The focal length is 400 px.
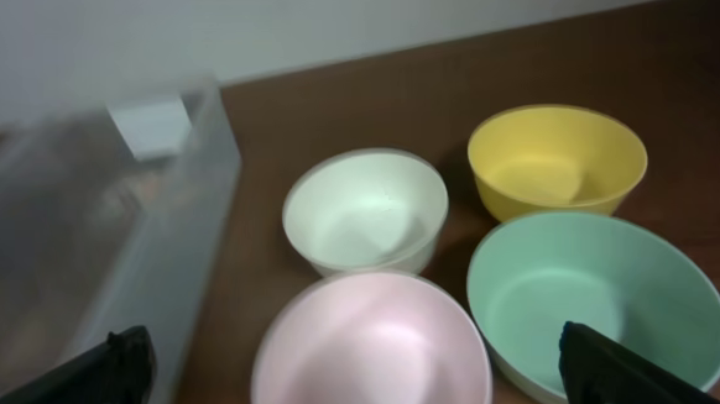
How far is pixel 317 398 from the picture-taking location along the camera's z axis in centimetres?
23.7

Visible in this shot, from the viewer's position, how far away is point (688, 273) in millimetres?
215

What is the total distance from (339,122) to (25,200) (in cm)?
32.0

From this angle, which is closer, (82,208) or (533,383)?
(533,383)

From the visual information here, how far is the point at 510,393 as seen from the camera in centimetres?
22.8

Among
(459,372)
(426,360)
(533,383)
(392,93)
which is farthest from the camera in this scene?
(392,93)

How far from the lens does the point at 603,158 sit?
319 millimetres

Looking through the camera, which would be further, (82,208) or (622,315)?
(82,208)

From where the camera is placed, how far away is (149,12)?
1.785ft

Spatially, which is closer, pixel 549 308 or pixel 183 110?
pixel 549 308

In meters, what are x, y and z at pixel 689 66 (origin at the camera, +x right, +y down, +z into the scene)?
(0.353, -0.146, 0.437)

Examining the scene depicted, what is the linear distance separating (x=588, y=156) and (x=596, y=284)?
0.120 meters

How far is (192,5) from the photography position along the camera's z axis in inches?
21.32

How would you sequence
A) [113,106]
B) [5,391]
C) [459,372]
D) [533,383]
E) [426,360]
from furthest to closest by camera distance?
[113,106]
[5,391]
[426,360]
[459,372]
[533,383]

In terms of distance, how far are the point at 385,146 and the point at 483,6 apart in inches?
11.57

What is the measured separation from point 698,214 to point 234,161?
1.302 feet

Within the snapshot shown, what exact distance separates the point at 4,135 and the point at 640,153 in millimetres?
840

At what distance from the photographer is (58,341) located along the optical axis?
305mm

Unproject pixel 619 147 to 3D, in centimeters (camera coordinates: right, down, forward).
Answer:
(19.3, -4.1, 30.3)

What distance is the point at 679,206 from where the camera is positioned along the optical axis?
304 millimetres

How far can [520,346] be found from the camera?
245 millimetres

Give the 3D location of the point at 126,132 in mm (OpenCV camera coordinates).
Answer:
(-251, -75, 422)

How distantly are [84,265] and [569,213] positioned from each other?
407 millimetres
